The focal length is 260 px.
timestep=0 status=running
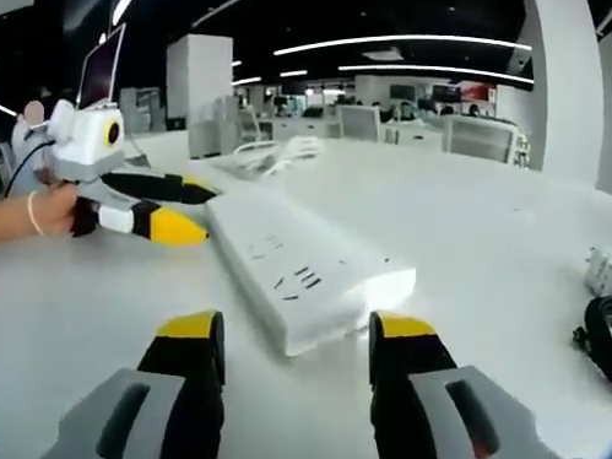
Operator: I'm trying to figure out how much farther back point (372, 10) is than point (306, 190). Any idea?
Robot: 2.426m.
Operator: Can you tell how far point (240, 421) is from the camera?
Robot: 0.089m.
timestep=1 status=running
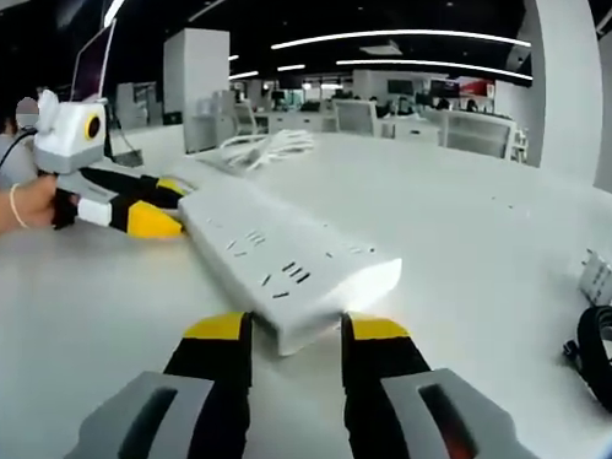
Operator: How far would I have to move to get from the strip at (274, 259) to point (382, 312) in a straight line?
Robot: 0.073m.
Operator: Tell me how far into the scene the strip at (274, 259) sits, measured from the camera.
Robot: 0.144m.
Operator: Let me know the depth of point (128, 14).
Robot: 2.238m.
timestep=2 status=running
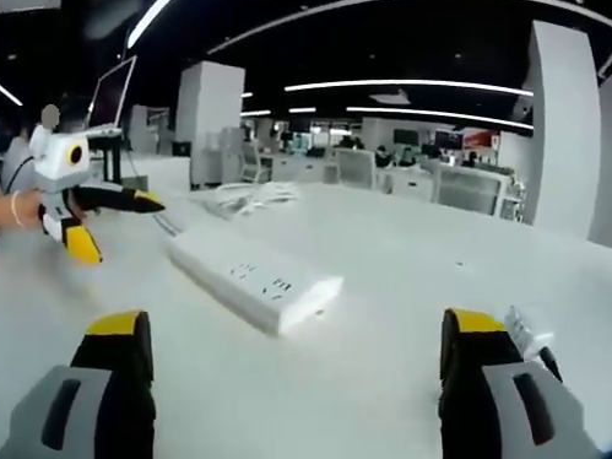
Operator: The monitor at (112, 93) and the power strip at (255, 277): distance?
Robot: 0.840m.
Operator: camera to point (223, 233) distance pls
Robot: 0.329m.
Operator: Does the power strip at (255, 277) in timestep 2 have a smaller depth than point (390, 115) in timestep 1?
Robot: Yes.
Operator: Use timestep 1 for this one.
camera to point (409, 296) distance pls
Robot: 0.159m.
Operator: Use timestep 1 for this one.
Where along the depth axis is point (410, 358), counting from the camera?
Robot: 0.075m.
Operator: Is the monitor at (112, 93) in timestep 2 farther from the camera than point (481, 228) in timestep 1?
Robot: Yes.
